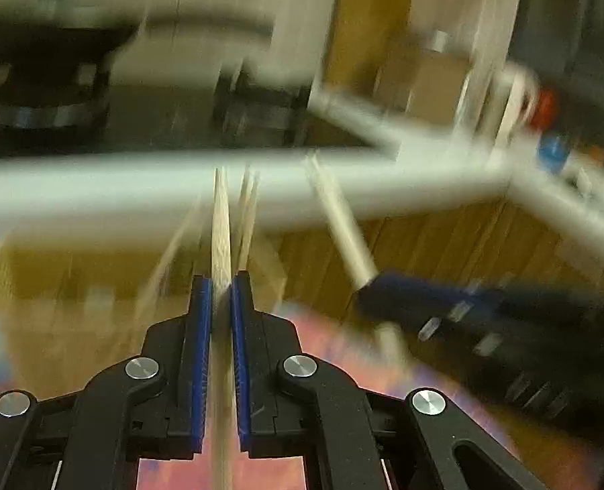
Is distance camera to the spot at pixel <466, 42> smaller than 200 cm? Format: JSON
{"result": true}
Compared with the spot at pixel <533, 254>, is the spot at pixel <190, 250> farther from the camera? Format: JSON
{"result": false}
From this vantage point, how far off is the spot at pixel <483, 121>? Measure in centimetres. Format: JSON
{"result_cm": 107.9}
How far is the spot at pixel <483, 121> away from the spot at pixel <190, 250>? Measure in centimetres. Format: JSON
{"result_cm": 105.9}
